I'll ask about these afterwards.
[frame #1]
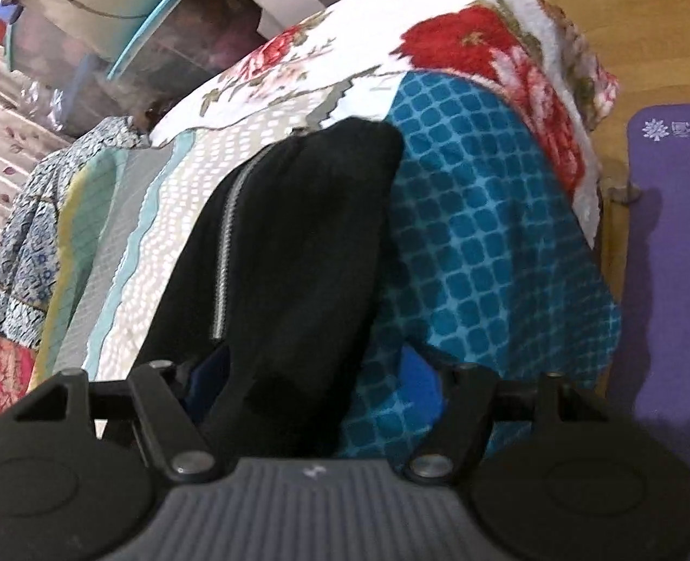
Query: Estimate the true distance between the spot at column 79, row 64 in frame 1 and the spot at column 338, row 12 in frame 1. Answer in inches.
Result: 33 inches
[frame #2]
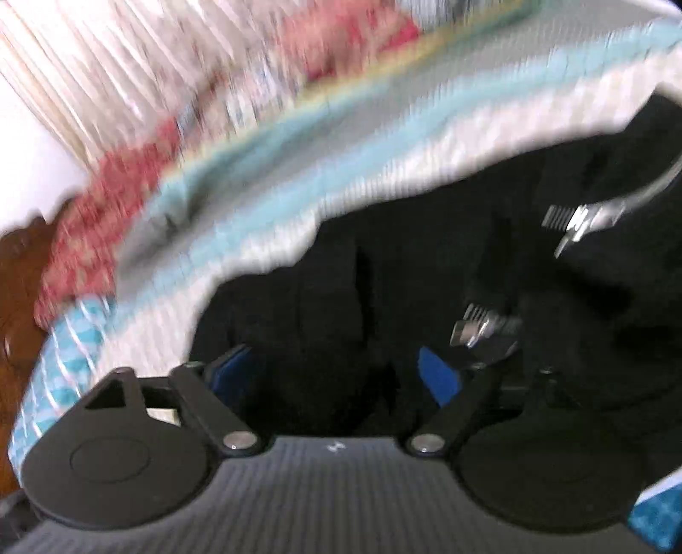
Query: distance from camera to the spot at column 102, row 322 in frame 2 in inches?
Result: 27 inches
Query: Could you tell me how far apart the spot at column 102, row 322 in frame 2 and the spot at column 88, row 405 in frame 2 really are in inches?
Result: 33 inches
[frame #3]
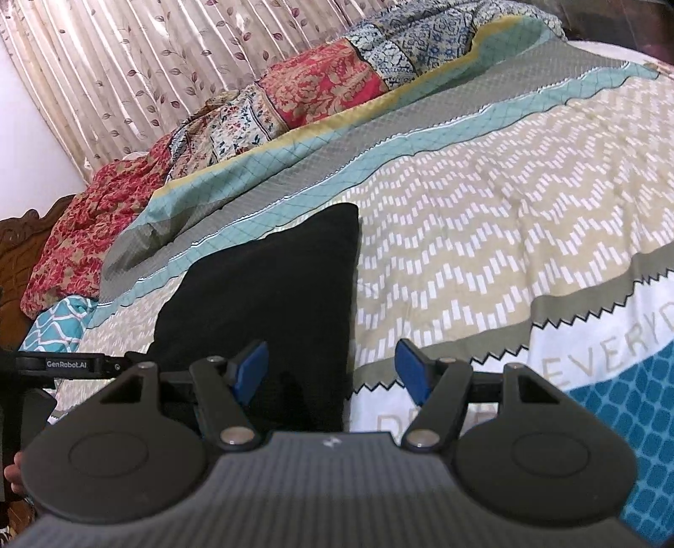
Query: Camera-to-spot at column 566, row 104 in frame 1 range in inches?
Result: 9 inches
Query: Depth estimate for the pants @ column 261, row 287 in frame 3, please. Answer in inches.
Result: 9 inches
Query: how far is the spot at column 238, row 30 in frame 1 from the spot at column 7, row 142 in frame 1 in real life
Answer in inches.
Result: 43 inches
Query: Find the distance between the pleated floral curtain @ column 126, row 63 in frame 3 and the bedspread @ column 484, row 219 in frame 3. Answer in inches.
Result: 61 inches
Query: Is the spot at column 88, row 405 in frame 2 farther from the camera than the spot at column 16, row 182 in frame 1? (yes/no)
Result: No
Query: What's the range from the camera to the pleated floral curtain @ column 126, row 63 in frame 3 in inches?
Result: 37 inches
